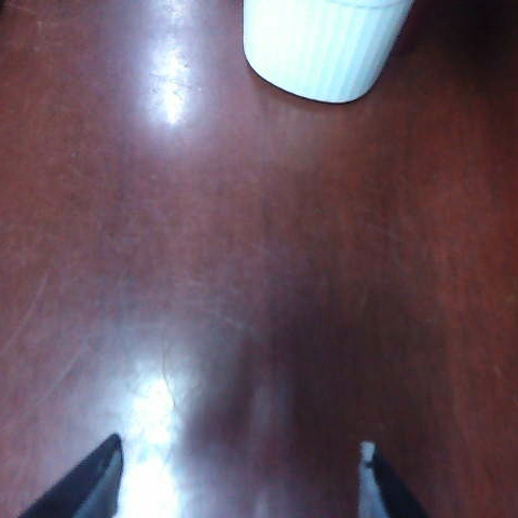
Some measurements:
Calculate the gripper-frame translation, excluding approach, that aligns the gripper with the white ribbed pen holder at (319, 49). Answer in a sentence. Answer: Shift it 24 mm to the right and 52 mm up.
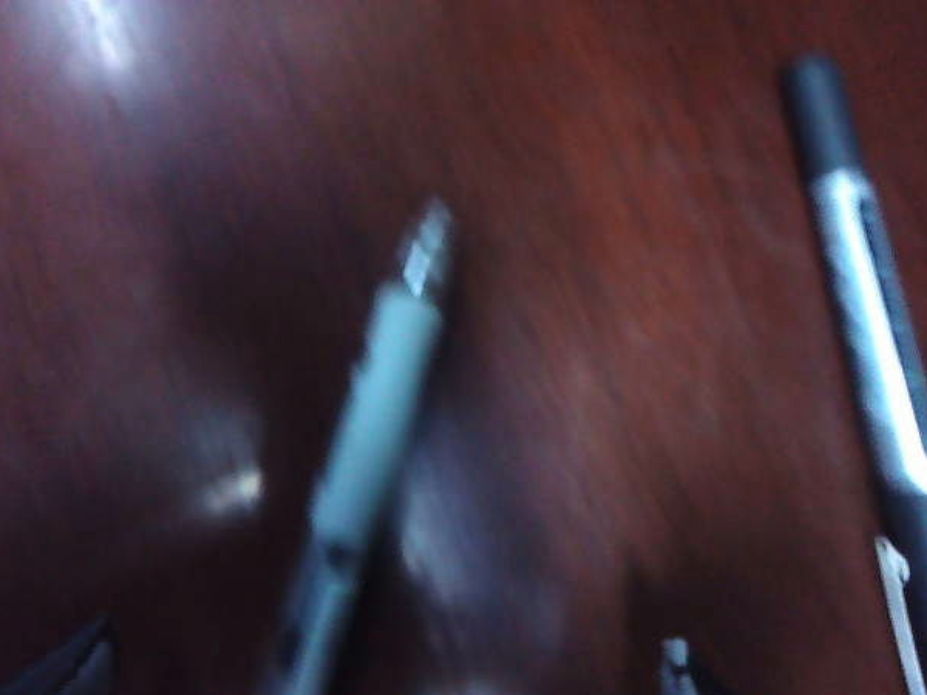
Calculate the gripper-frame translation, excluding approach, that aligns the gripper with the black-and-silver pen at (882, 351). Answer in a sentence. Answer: Shift it 85 mm to the right and 22 mm up.
